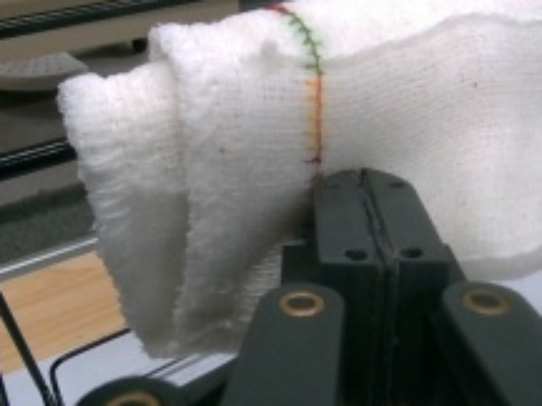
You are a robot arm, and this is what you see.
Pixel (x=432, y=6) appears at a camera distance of 12.5 cm.
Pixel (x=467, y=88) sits 12.9 cm from the camera.
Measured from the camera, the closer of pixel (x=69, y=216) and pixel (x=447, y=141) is pixel (x=447, y=141).
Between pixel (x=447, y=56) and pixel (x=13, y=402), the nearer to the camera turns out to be pixel (x=447, y=56).
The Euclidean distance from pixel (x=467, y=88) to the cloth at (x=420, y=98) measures 1.9 cm.
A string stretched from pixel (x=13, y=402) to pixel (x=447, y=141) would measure 31.2 cm.
